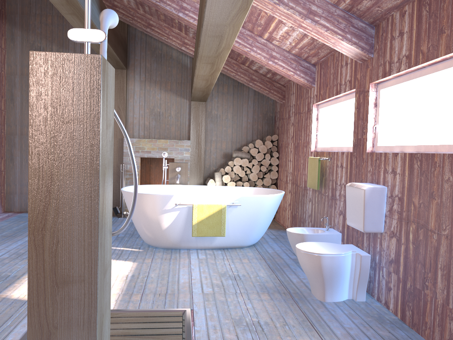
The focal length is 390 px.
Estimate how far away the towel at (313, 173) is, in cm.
448.7
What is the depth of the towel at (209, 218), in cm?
426.7
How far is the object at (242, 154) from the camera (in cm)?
665.3
